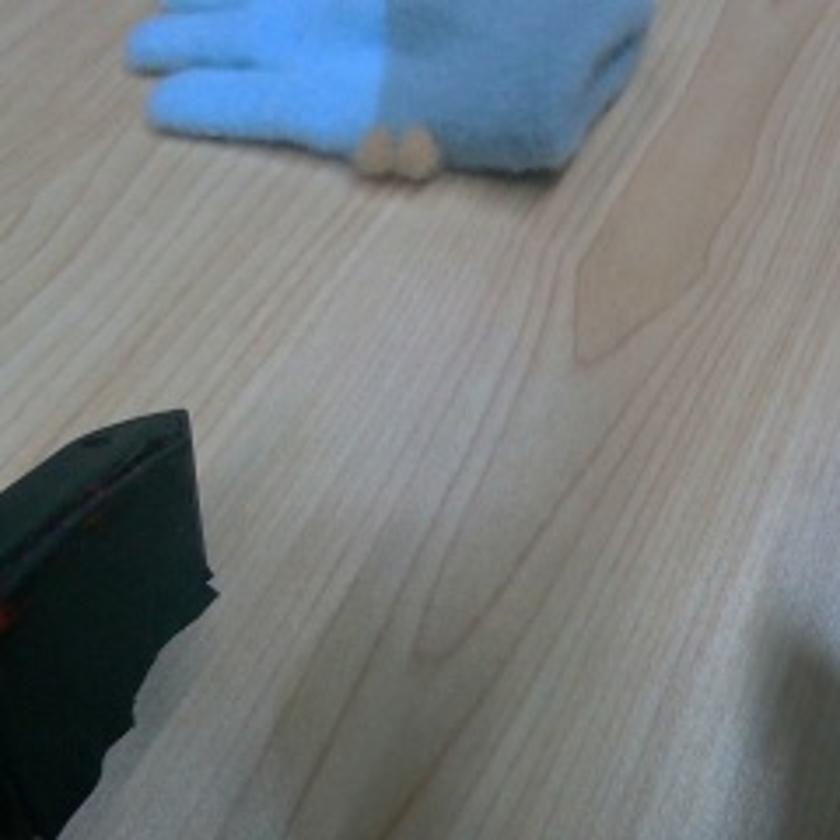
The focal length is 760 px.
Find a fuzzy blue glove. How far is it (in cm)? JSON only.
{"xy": [414, 85], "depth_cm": 16.3}
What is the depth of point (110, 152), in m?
0.178
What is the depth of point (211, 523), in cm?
12.4
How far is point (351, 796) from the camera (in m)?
0.101
